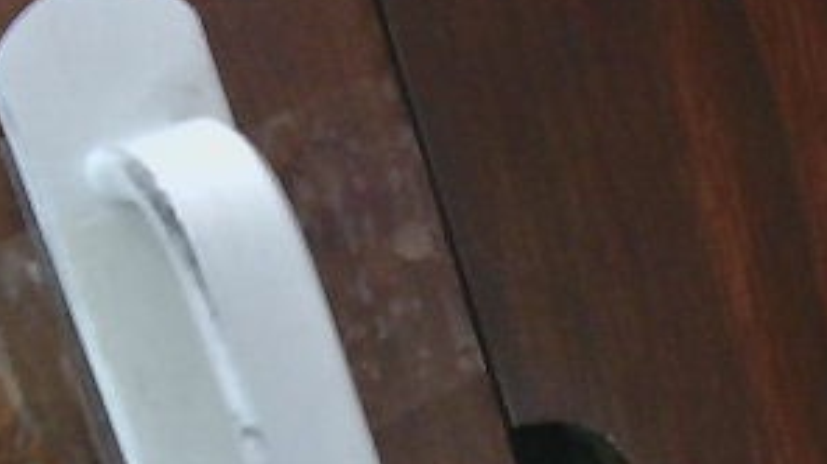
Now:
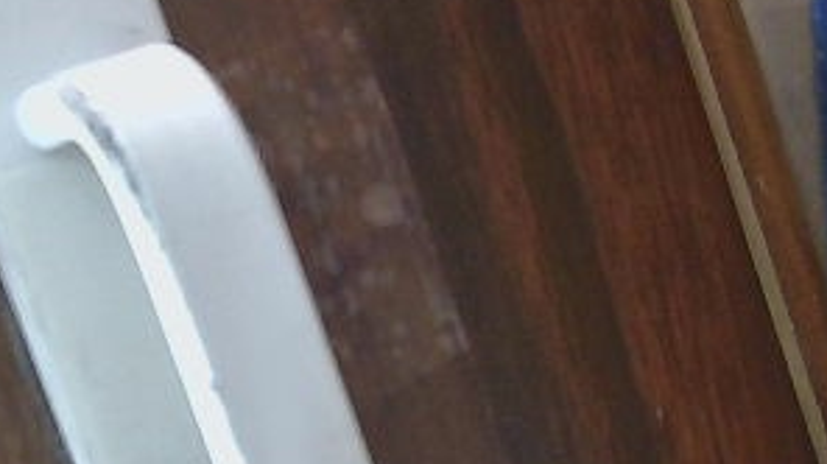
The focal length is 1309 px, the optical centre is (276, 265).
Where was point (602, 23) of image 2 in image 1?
out of view
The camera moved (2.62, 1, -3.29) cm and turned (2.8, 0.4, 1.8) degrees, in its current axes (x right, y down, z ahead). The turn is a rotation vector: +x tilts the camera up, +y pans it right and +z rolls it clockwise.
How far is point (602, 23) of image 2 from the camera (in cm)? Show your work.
In image 1: out of view, so can't triangulate
Depth by eye ≈ 25.1 cm
